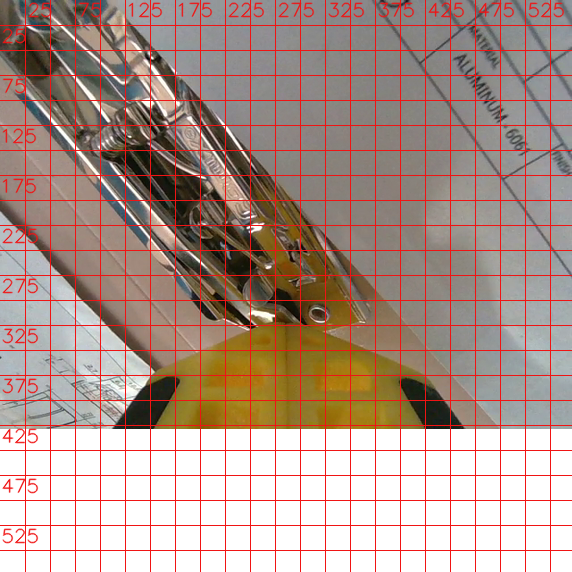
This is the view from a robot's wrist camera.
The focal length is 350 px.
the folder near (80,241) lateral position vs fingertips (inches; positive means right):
-2.3
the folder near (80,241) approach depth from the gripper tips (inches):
0.6
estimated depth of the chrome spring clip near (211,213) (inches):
3.2
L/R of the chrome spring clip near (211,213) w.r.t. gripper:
left
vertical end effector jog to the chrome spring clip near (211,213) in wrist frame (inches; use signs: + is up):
1.4
